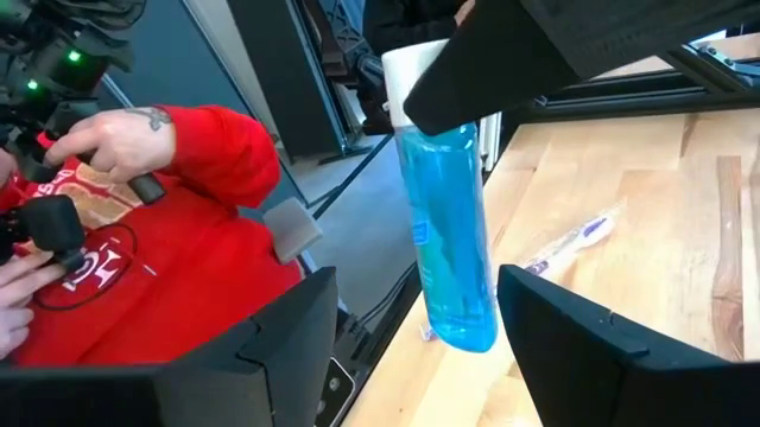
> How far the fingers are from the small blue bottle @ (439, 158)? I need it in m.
about 0.036 m
